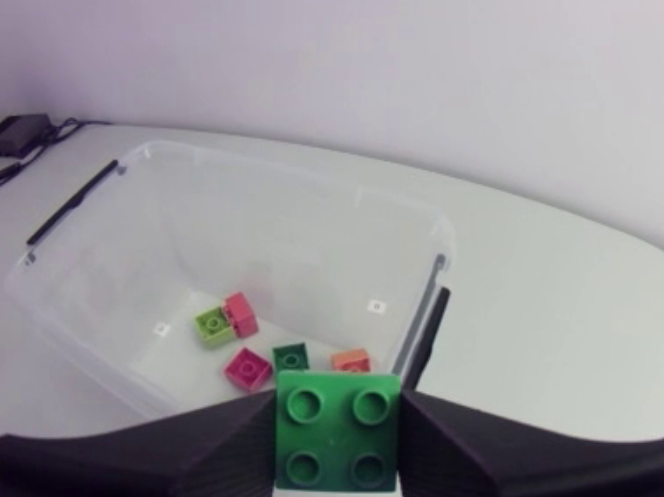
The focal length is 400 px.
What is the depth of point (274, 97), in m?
0.570
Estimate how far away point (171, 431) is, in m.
0.060
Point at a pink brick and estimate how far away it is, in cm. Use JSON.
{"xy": [239, 311], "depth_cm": 37.5}
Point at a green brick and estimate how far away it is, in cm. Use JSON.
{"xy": [336, 408], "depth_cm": 9.5}
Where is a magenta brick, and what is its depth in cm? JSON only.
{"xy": [246, 367], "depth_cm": 35.5}
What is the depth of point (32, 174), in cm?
61.8
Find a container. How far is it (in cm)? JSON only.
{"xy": [208, 223], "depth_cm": 34.4}
